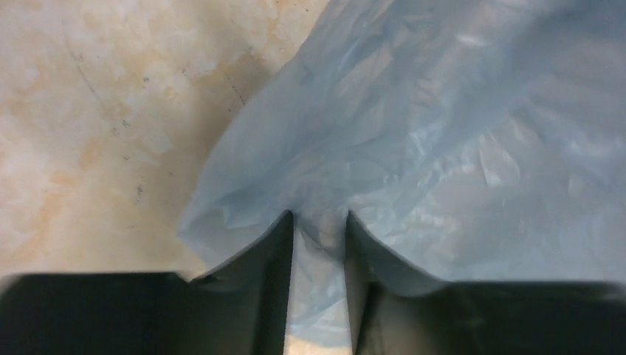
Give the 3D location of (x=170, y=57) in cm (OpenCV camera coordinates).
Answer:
(-9.0, -7.3, 19.2)

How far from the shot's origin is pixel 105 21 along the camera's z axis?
175 millimetres

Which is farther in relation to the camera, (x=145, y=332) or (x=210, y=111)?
(x=210, y=111)

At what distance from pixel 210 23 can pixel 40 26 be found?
87 millimetres

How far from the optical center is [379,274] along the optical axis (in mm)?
77

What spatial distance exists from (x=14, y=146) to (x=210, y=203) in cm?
9.7

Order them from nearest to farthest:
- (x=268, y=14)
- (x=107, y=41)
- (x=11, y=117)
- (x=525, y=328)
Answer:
(x=525, y=328)
(x=11, y=117)
(x=107, y=41)
(x=268, y=14)

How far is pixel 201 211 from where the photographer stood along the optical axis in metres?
0.20

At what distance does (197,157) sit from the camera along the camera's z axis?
200 mm

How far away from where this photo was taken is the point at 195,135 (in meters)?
0.20

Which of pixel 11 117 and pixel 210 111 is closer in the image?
pixel 11 117

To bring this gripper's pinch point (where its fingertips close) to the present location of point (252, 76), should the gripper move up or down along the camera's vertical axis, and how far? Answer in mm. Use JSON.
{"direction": "up", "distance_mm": 89}

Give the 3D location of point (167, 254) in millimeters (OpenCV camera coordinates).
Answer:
(-91, 46, 191)

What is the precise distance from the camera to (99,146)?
174mm

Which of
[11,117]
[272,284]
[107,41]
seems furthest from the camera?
[107,41]

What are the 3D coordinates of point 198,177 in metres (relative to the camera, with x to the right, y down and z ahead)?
(-0.075, 0.000, 0.200)

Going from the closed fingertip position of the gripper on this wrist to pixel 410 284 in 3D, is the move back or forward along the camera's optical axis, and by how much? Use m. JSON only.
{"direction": "back", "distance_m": 0.081}

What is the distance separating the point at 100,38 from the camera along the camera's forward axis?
0.17 meters

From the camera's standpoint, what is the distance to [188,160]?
19.7 cm

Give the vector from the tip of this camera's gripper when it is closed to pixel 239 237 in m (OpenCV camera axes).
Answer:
(-0.045, 0.015, 0.032)

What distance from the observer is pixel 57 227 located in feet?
0.54

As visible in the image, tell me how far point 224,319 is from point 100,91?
0.18 metres

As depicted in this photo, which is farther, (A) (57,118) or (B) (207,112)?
(B) (207,112)

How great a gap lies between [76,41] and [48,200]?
0.09 meters

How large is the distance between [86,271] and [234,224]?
0.08 m

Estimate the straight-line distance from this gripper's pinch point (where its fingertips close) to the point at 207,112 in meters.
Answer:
0.11

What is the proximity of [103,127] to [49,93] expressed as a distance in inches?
1.11
